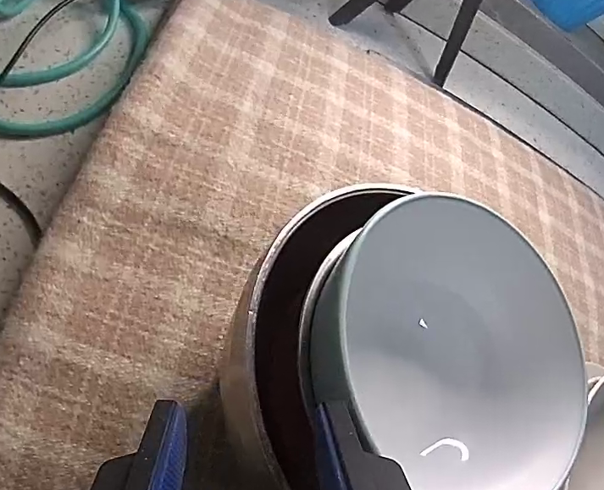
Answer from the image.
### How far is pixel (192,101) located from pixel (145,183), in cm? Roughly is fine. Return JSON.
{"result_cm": 6}

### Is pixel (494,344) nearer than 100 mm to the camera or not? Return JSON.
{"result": false}

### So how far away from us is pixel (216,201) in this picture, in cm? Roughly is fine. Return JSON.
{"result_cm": 24}

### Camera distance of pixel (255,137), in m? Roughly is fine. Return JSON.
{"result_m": 0.27}

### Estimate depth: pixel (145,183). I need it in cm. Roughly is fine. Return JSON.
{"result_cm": 23}

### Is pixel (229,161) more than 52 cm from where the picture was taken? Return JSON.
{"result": false}

